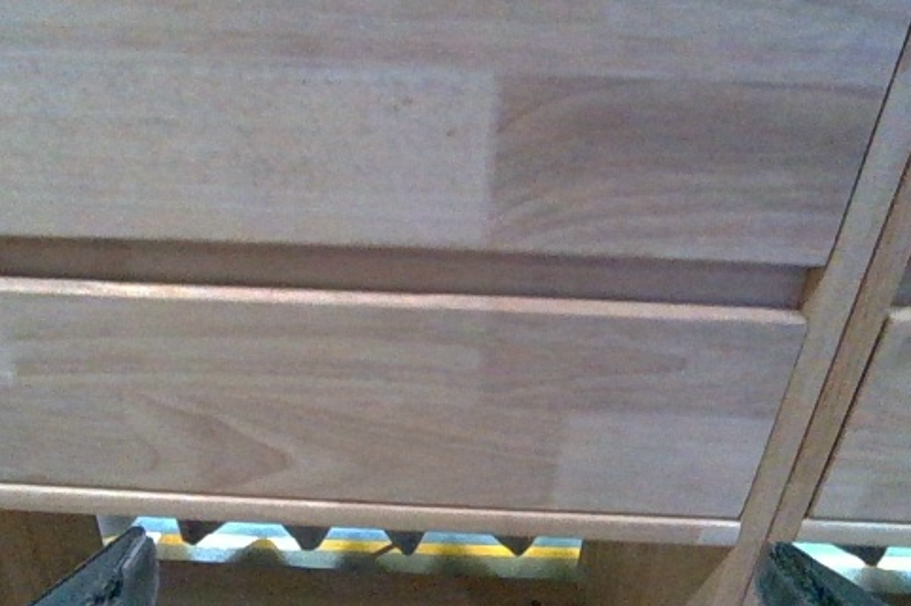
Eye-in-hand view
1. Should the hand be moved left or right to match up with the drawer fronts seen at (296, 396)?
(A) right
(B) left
(B) left
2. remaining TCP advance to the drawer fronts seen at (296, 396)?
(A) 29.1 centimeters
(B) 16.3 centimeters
(A) 29.1 centimeters
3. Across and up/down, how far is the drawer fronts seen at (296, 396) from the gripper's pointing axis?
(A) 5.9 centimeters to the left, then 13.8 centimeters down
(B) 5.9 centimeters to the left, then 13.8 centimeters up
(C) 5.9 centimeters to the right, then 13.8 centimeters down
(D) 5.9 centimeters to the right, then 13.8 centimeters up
(A) 5.9 centimeters to the left, then 13.8 centimeters down
